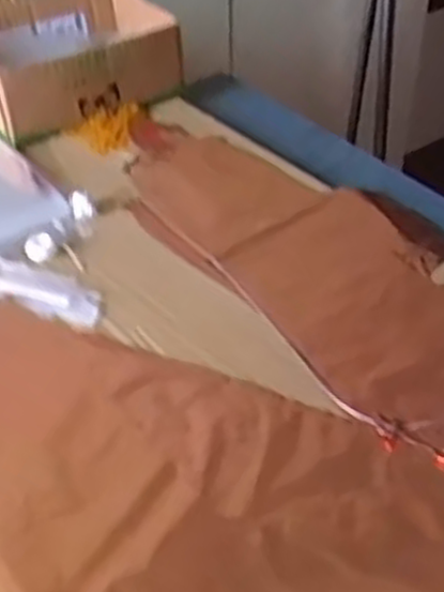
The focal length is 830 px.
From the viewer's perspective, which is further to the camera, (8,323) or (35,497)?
(8,323)

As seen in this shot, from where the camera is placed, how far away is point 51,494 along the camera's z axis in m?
0.497

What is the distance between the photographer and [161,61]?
0.813m

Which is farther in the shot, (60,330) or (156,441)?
(60,330)

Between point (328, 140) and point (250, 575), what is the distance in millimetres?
486

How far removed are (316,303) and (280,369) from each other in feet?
0.230

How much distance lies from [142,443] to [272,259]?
7.62 inches

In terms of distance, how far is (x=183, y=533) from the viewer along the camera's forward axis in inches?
18.49

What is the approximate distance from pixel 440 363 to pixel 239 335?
144 millimetres

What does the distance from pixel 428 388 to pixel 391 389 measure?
0.026 meters

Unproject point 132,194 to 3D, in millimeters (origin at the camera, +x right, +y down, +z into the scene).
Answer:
(-74, -85, 729)

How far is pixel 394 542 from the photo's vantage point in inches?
18.31

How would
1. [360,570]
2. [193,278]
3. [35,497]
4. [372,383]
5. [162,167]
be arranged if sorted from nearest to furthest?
[360,570]
[35,497]
[372,383]
[193,278]
[162,167]

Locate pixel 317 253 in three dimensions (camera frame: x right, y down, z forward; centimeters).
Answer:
(7.5, -3.3, 65.2)

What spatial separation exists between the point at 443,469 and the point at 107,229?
0.340 meters

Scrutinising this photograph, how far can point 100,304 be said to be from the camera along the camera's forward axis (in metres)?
0.626

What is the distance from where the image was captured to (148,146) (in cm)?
78.1

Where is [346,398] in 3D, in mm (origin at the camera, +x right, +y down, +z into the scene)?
(83, 69, 548)

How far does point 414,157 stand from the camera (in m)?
2.602

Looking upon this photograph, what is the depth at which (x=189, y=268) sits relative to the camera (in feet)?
2.156

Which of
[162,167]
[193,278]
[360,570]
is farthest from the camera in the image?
[162,167]

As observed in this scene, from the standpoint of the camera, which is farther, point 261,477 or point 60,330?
point 60,330

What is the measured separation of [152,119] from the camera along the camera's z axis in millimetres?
816
